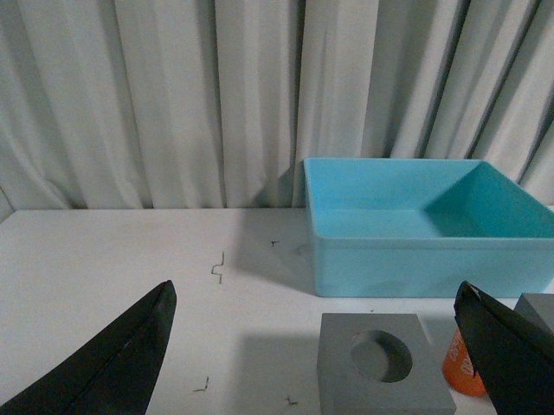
<question>In this image, which is closer: the round-recess cube @ column 381, row 373 or the point at column 89, row 13?</question>
<answer>round-recess cube @ column 381, row 373</answer>
<question>Let me know the depth of the box @ column 424, row 226. In cm, please.</question>
<answer>58.7</answer>
<question>What distance is the point at column 214, row 266 from the camera at? In cm, please.</question>
<answer>50.4</answer>
<question>Between the point at column 311, row 144 and the point at column 312, row 302, which is at greater depth?</question>
<answer>point at column 311, row 144</answer>
